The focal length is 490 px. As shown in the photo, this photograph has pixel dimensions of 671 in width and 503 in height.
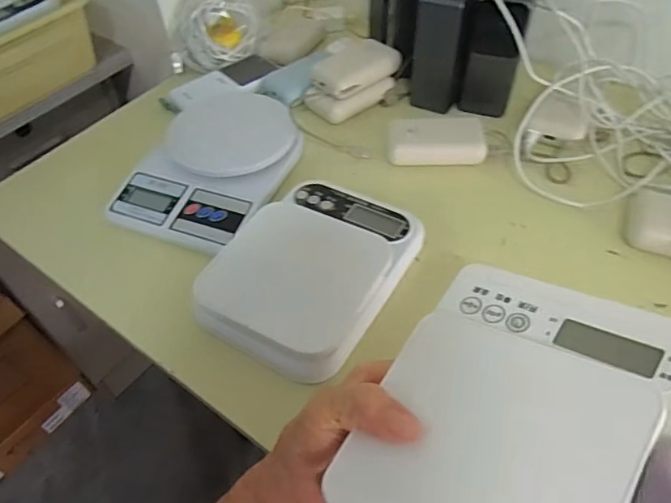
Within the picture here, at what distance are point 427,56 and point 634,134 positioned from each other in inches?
9.33

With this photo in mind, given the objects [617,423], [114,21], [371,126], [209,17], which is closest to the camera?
[617,423]

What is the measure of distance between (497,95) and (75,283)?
0.65 metres

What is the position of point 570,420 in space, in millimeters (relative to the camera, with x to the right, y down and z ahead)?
(111, 81, 239)

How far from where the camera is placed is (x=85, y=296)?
77.2cm

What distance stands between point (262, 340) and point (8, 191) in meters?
0.43

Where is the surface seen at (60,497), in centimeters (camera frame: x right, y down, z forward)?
(-62.5, 55.9, 106.2)

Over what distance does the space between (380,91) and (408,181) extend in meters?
0.15

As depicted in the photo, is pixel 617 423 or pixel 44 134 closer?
pixel 617 423

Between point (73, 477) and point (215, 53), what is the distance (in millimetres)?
999

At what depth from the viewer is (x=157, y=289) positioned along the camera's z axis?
873 mm

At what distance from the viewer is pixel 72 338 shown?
3.393ft

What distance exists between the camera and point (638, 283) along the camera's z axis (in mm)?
434

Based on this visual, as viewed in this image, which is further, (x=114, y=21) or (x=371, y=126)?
(x=114, y=21)

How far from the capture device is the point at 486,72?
1.854 ft

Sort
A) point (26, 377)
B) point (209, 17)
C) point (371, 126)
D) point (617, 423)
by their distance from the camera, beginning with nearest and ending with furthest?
point (617, 423) < point (371, 126) < point (209, 17) < point (26, 377)

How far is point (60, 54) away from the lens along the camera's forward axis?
0.70 metres

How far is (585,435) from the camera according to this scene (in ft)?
0.76

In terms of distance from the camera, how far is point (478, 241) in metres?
0.47

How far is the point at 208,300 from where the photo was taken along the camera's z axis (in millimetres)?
387

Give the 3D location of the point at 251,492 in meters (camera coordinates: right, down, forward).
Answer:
(-0.052, 0.148, 0.294)

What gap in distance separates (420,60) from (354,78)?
7.7 cm

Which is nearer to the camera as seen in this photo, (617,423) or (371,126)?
(617,423)
